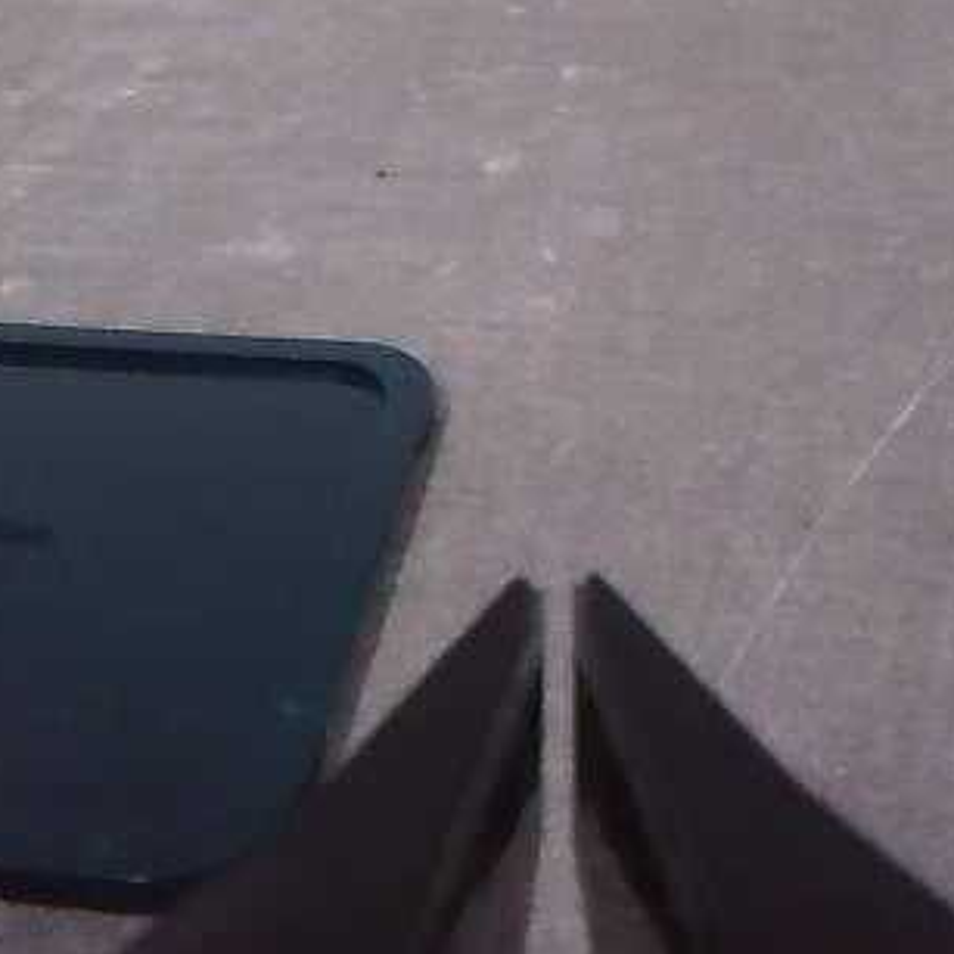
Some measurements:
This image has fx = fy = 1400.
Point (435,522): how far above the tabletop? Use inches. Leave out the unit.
0
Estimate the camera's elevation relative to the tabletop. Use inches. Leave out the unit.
9
